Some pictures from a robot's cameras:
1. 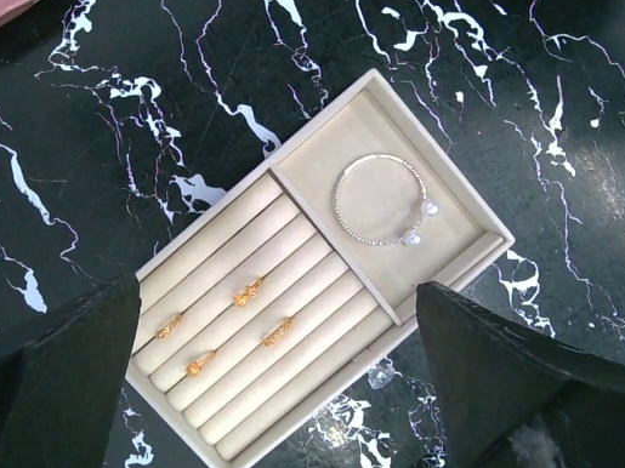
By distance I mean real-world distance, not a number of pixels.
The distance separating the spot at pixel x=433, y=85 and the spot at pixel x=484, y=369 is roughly 238 millimetres.
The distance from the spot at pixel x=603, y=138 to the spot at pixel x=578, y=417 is 300 millimetres.
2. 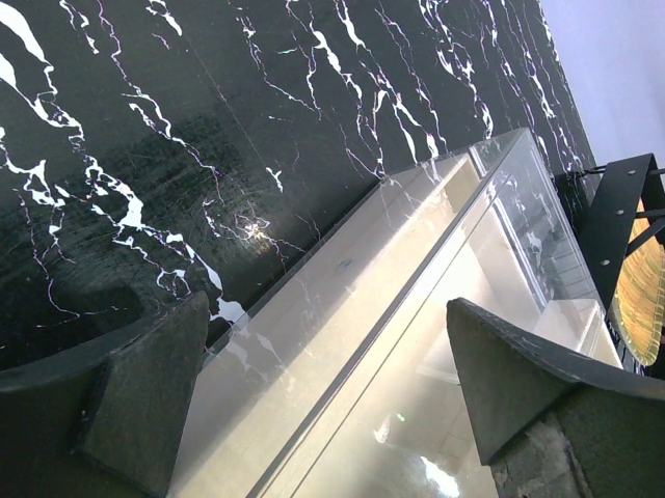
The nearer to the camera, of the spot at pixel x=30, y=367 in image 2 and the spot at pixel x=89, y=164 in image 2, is the spot at pixel x=30, y=367 in image 2.
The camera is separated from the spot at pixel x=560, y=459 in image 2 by 75 millimetres.
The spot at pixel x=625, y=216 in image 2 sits 444 millimetres from the camera.
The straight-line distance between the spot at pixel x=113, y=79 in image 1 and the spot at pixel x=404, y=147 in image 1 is 186 millimetres.
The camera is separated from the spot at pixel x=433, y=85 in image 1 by 303 millimetres.
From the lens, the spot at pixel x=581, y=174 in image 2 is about 554 millimetres away.
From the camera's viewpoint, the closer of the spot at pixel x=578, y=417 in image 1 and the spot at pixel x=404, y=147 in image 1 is the spot at pixel x=578, y=417 in image 1.
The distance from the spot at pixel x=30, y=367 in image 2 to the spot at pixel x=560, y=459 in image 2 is 101 millimetres.
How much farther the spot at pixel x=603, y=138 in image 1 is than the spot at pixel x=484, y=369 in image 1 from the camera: 213 millimetres.
